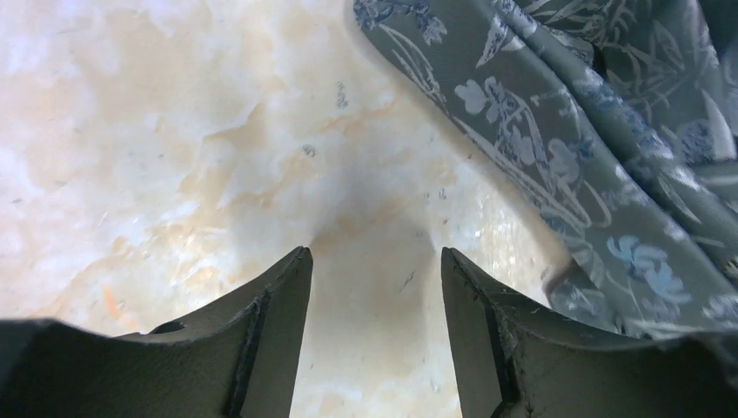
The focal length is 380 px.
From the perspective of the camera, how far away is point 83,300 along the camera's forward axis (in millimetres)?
156

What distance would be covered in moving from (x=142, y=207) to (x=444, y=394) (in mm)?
154

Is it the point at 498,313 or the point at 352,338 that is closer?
the point at 498,313

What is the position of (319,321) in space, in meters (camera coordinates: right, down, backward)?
(-0.024, 0.049, -0.163)

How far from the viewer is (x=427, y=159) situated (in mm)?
157

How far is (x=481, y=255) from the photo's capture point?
6.44 inches

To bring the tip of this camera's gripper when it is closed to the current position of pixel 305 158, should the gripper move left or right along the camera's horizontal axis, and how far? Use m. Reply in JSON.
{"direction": "left", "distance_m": 0.028}

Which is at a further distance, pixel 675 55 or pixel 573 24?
pixel 573 24

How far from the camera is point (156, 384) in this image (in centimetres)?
5.2

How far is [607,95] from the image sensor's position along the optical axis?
0.112 m

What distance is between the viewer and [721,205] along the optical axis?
0.109 metres

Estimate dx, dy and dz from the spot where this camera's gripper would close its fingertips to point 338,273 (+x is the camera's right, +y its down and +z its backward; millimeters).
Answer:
(-15, 8, -12)

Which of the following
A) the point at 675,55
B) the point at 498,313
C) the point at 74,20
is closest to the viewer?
the point at 498,313

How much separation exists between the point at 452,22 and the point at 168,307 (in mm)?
157

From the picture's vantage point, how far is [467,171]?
159 millimetres

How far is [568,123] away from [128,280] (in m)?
0.178

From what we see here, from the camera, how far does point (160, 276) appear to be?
0.156 meters

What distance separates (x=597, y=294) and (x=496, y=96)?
99mm

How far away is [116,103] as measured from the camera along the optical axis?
14.7 cm

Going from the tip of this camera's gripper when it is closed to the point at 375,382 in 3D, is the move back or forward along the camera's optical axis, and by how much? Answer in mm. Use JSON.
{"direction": "forward", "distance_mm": 19}

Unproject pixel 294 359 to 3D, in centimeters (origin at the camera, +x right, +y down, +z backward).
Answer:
(-2.7, 4.9, -12.3)

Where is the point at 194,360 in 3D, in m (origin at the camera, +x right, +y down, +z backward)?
(-0.027, 0.023, -0.056)

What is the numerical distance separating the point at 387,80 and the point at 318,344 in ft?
0.379

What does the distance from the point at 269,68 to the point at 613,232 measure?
141mm

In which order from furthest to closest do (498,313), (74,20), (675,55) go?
(74,20), (675,55), (498,313)

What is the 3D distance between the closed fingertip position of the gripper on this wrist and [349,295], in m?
0.025
